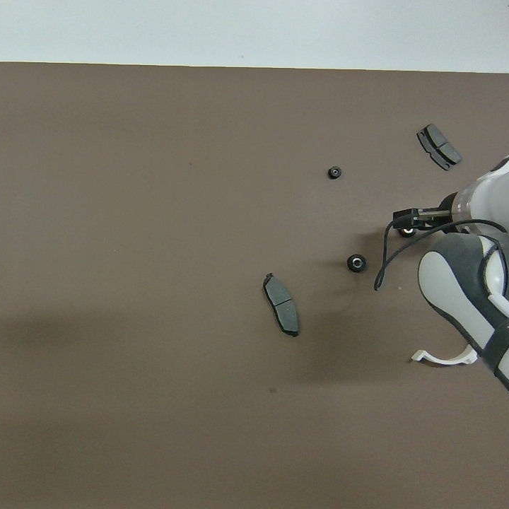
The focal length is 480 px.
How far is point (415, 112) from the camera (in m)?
0.922
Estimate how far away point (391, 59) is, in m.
0.941
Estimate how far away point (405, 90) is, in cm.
92.6
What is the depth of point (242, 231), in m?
0.887
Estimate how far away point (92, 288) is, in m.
0.870
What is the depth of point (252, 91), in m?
0.925
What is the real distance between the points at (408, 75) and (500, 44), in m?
0.200
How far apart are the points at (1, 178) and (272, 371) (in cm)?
60.3
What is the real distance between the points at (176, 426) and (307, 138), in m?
0.578
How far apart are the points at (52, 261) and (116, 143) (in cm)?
24.8
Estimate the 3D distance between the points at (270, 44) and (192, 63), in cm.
15.8
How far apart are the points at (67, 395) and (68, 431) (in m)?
0.060
